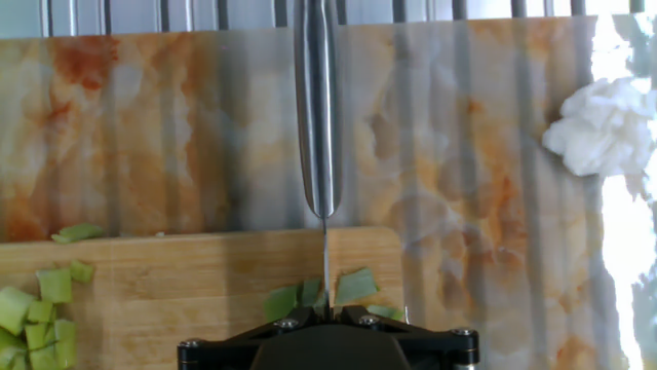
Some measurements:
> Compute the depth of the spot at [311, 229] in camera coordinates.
Roughly 0.297 m from the viewpoint.
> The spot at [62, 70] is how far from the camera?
Around 0.315 m.
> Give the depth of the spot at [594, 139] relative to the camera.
Estimated at 0.292 m.
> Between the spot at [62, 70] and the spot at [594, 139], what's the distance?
My estimate is 0.352 m.
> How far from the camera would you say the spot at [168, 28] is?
Close to 0.317 m.
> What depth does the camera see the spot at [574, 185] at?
0.312 m, roughly.
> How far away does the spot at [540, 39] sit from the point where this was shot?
It's roughly 0.314 m from the lens.
